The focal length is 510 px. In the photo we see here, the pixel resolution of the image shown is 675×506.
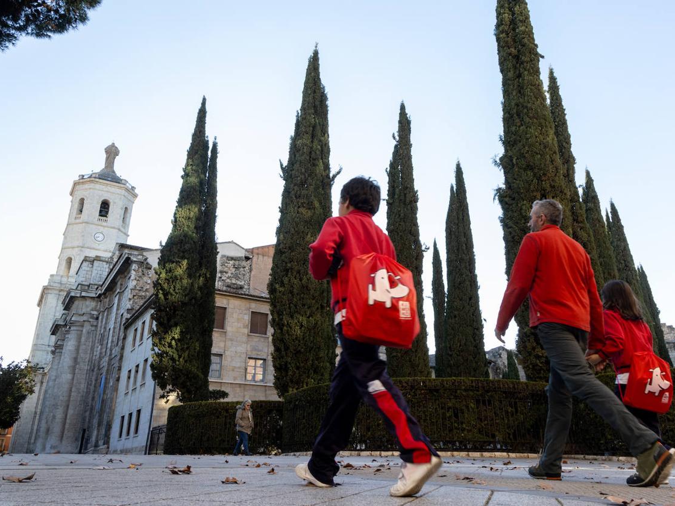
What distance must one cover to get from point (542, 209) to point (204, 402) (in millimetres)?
14825

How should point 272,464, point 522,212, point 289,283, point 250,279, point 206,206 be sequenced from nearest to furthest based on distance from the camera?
point 272,464 < point 522,212 < point 289,283 < point 206,206 < point 250,279

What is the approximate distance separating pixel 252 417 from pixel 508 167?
10.1 metres

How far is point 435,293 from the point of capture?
33006 millimetres

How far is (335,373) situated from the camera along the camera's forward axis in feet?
10.3

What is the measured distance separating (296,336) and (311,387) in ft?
19.2

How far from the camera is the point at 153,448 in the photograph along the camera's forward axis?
2295cm

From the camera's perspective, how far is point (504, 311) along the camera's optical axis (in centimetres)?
389

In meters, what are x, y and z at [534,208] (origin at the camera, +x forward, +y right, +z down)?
(4.30, 1.64, -0.37)

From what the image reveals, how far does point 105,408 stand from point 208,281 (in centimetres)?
1813

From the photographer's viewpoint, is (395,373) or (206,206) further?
(206,206)

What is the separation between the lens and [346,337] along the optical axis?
9.27 feet

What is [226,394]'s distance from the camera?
22926 millimetres

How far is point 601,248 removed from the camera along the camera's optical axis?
2251cm

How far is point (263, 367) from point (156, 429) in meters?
6.91

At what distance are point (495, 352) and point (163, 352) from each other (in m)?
36.0

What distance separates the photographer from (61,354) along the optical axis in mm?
47051

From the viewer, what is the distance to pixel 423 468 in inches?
99.6

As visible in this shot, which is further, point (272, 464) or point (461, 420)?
point (461, 420)

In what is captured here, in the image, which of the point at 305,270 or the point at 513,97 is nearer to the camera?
the point at 513,97

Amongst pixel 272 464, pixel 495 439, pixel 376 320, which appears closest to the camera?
pixel 376 320

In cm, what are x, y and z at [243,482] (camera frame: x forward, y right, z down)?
(328, -60, 146)

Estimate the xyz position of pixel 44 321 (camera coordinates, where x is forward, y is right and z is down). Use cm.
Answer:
(6995, -4019, 946)
